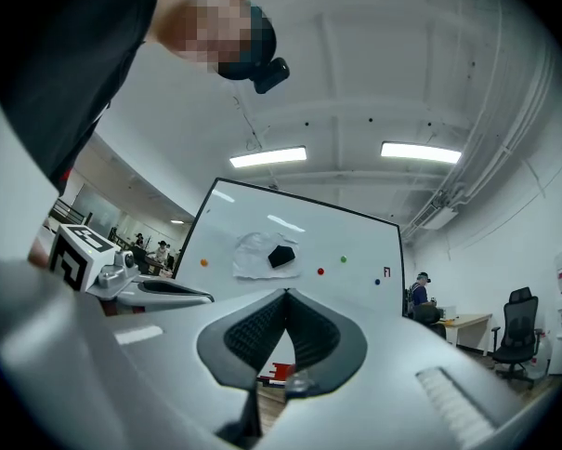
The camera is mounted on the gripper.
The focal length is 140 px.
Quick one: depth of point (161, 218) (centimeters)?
Point (161, 218) sits about 400.6 centimeters away.

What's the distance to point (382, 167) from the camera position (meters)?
About 2.382 meters.

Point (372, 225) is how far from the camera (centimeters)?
I'd say 75.9 centimeters.

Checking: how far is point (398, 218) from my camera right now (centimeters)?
Looks like 336.0 centimeters.

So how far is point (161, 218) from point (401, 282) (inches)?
approx 232.6 inches

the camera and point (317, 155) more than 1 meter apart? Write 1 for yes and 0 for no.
1

